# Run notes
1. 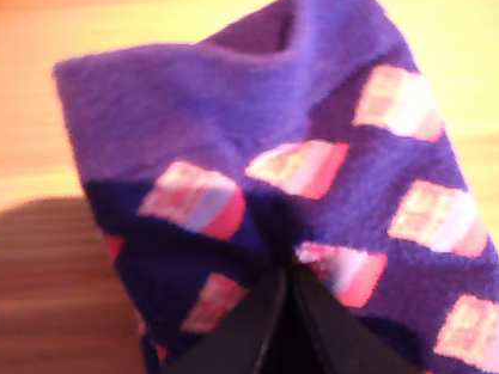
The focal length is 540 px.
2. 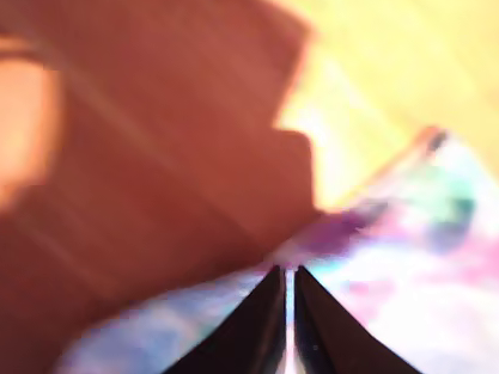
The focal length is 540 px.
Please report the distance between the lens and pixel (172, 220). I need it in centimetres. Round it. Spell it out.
Nineteen centimetres
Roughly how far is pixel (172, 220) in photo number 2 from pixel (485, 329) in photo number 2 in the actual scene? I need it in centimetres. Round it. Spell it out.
Twelve centimetres
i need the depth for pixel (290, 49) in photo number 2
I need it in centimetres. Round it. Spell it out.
Eighteen centimetres
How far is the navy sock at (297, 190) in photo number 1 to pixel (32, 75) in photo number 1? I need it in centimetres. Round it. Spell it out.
Eight centimetres
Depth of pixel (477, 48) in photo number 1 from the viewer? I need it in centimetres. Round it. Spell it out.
Fifteen centimetres
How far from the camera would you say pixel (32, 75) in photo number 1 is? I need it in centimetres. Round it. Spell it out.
Fifteen centimetres
